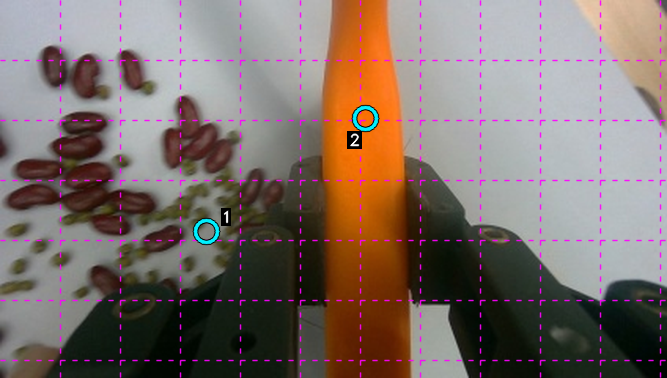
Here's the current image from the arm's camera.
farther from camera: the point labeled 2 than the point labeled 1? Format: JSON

{"result": false}

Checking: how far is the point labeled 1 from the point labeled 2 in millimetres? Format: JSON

{"result_mm": 89}

